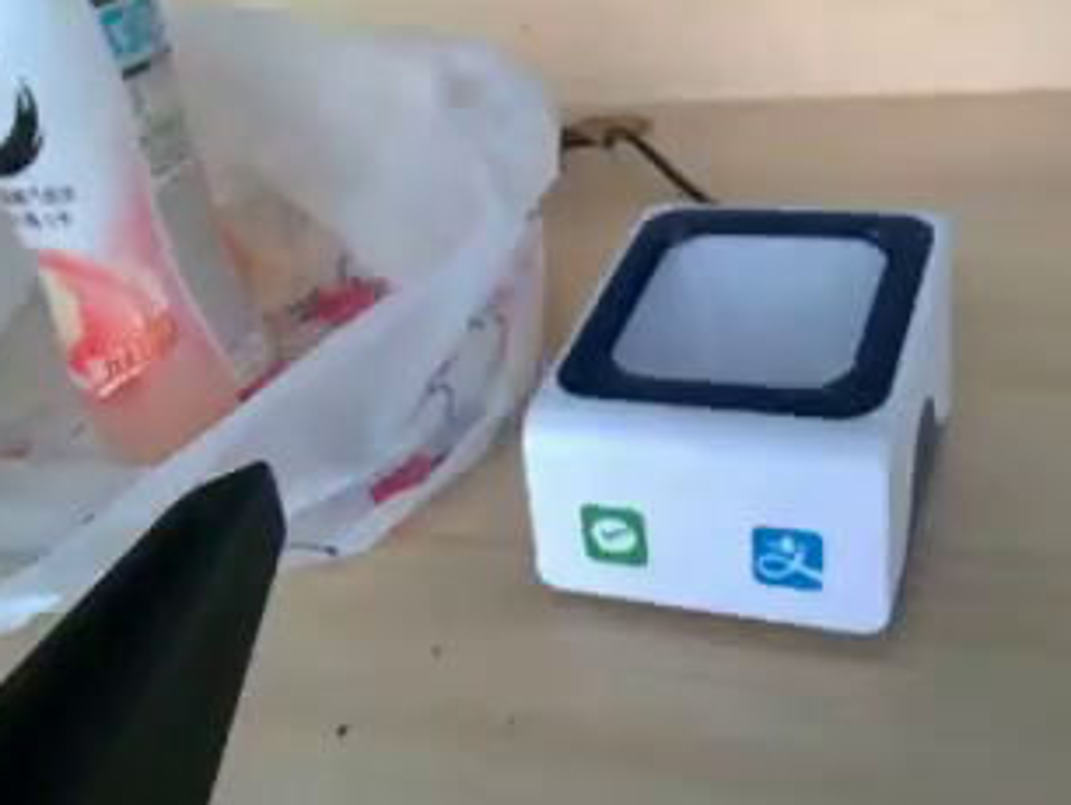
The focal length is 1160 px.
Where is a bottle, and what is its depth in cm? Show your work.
Pixel: (29, 19)
Opposite edges: (0, 199), (187, 129)
Size in pixels = sqrt((187 - 0)^2 + (199 - 129)^2) = 200 px
Actual size ≈ 5.6 cm
Distance = focal length * actual size / size in pixels = 1160 * 5.6 / 200 = 32.5 cm
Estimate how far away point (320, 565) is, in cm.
34.7
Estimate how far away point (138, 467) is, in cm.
39.1
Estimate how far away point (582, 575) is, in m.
0.31
